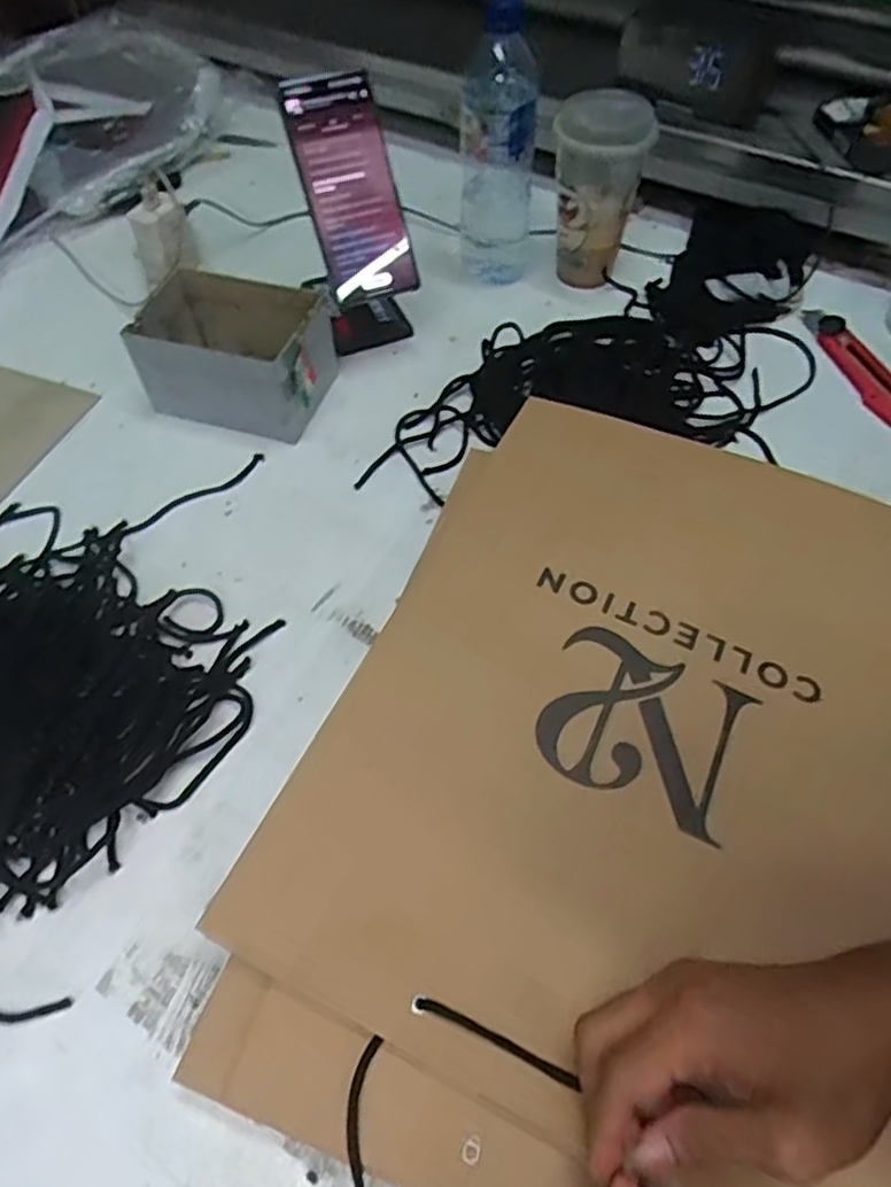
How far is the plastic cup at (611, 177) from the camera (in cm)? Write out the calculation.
Opposite edges: (599, 88), (597, 287)
Actual size ~ 17.9 cm
Size in the image = sqrt((599 - 597)**2 + (287 - 88)**2) = 199 px
Focal length ~ 730 px
Distance from the camera = focal length * actual size / size in the image = 730 * 17.9 / 199 = 65.7 cm
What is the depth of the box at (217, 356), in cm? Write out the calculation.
Opposite edges: (120, 331), (335, 380)
Actual size ~ 18.3 cm
Size in the image = sqrt((335 - 120)**2 + (380 - 331)**2) = 221 px
Distance from the camera = focal length * actual size / size in the image = 730 * 18.3 / 221 = 60.4 cm
